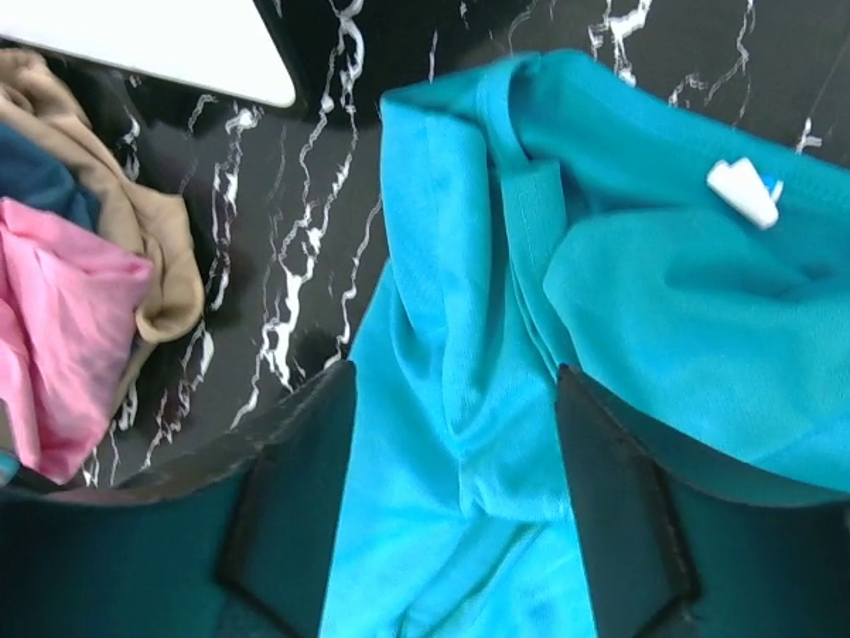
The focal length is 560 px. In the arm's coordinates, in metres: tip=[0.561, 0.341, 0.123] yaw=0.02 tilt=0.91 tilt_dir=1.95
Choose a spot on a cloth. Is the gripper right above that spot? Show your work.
Cloth: at (74, 290)
Going straight down, the gripper lands at: (539, 343)
Error right in the picture ≈ -0.244 m
Error up in the picture ≈ 0.023 m
Picture right, in the arm's axes = (cos(yaw), sin(yaw)) = (cos(0.02), sin(0.02)) = (1.000, 0.020)
Picture up, in the arm's axes = (-sin(yaw), cos(yaw)) = (-0.020, 1.000)
Move = error right × picture right + error up × picture up = -0.244 × (1.000, 0.020) + 0.023 × (-0.020, 1.000) = (-0.244, 0.018) m
New position = tip + move = (0.561, 0.341) + (-0.244, 0.018) = (0.317, 0.359) m
Distance to move = √((-0.244)² + 0.018²) = 0.245 m
Lined up (within 0.02 m)? 0.245 ≥ 0.02, so no
